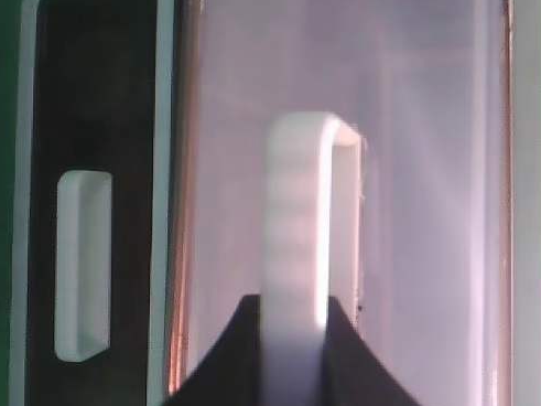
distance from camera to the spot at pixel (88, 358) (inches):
11.8
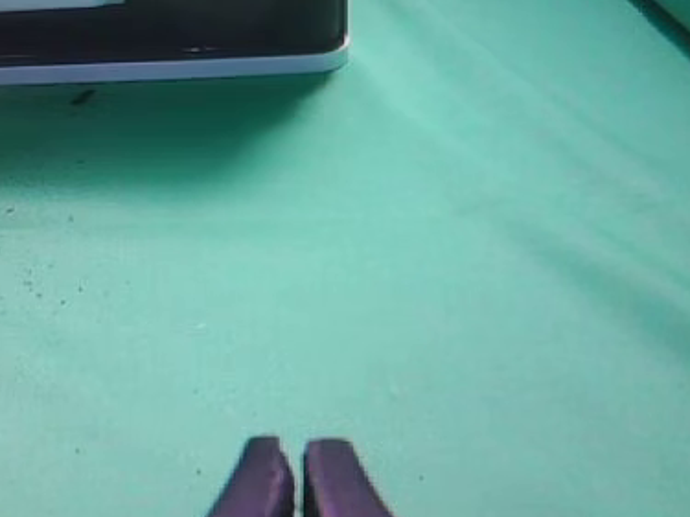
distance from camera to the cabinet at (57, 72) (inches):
19.1
